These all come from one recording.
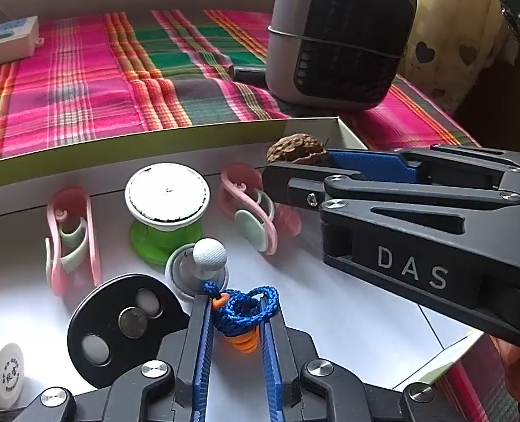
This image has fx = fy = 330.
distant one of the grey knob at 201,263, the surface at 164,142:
The surface at 164,142.
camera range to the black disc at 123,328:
9.6 cm.
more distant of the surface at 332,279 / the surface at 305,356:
The surface at 332,279.
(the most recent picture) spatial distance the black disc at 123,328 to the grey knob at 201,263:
3.6 cm.
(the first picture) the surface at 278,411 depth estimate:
6.7 cm.
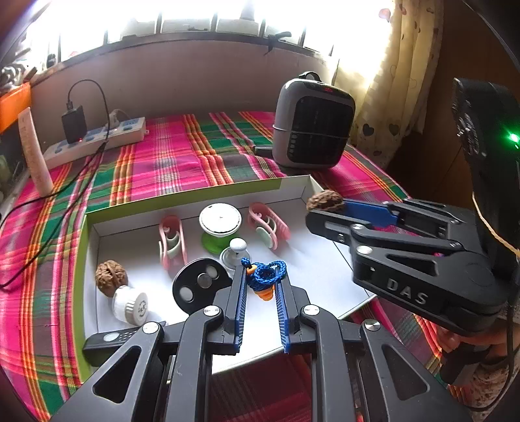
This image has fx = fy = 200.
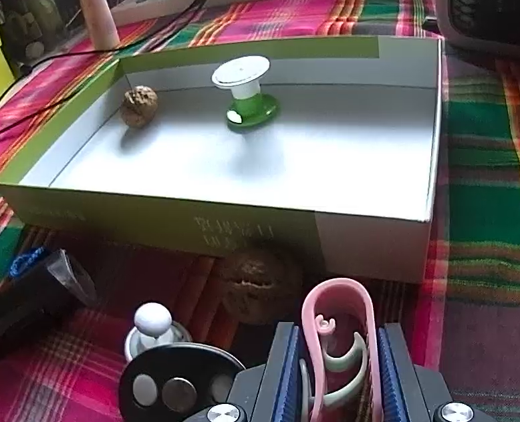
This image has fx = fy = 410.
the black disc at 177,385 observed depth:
11.5 cm.
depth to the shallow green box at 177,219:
16.6 cm.
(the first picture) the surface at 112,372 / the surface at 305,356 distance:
6.3 cm.
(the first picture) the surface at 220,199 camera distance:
16.7 cm.
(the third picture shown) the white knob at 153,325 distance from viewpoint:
12.8 cm.
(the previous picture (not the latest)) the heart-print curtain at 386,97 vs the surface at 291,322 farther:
The heart-print curtain at 386,97.
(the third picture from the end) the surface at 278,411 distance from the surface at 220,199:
11.5 cm.
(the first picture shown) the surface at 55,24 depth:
31.1 cm.
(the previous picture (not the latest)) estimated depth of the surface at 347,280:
17.5 cm.
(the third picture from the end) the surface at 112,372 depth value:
9.1 cm.
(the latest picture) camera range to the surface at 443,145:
19.7 cm.
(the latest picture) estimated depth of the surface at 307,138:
22.3 cm.
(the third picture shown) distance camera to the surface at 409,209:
17.0 cm.
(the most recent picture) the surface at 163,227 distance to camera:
17.5 cm.
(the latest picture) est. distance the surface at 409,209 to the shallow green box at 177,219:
9.9 cm.
